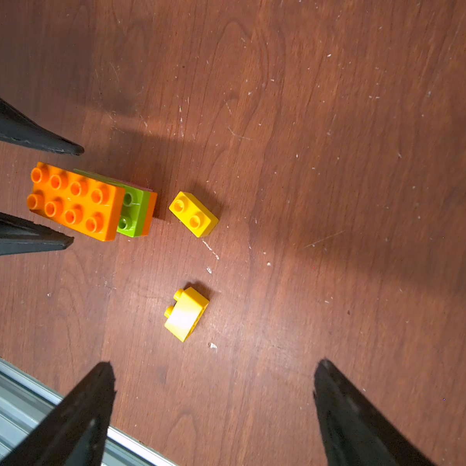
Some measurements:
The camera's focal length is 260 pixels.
After a quarter turn counterclockwise, is the yellow brick at pixel (194,214) above or below the orange toy block at pixel (93,206)? Answer in JSON. Answer: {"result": "above"}
Which vertical rule-of-thirds line is the orange toy block at pixel (93,206) nearer to: right or left? Answer in JSON. Answer: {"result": "left"}
